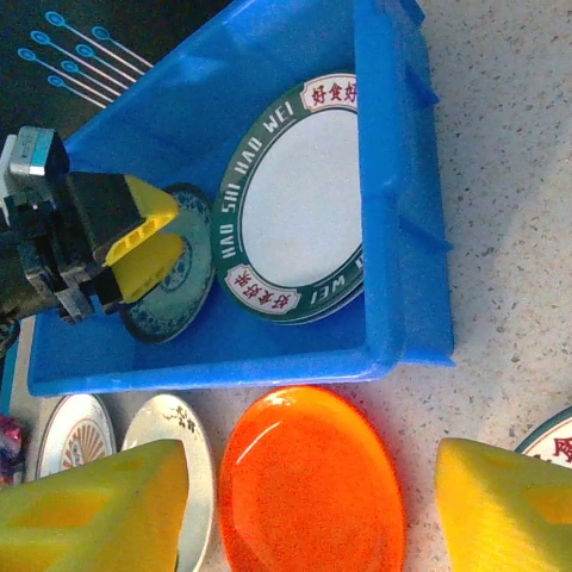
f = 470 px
Someone directly in front of the camera, looking back at it, wants to face the large white plate at (x=165, y=417). Should they turn left or right? Answer in JSON. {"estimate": "right"}
If the photo were rotated a quarter turn clockwise, would the large white plate at (x=165, y=417) end up nearer the top or bottom? Answer in JSON. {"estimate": "top"}
